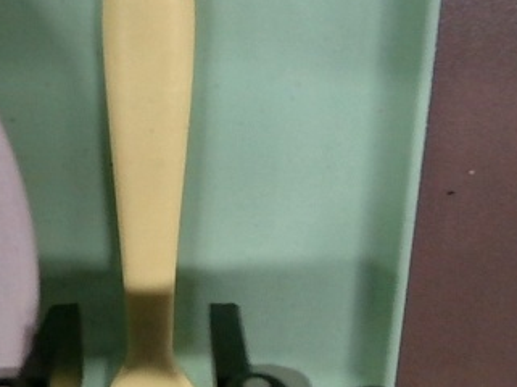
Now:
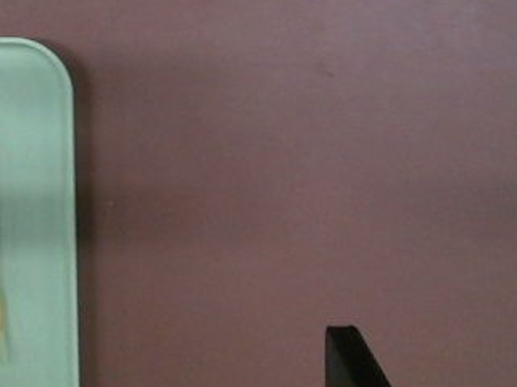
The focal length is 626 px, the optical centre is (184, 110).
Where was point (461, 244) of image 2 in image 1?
out of view
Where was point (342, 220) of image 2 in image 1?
out of view
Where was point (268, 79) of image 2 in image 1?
out of view
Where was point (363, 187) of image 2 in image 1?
out of view
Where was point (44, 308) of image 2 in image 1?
out of view
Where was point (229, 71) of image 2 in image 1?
out of view
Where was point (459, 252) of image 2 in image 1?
out of view
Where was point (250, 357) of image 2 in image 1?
out of view
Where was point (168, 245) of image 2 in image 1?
out of view
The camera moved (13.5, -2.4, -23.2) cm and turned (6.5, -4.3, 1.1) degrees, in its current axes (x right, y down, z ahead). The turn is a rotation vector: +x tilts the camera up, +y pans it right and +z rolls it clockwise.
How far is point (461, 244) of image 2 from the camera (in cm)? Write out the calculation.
Match in image 1: out of view, so can't triangulate
Depth by eye ≈ 38.1 cm
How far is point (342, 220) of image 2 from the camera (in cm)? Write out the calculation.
Match in image 1: out of view, so can't triangulate
Depth by eye ≈ 38.3 cm
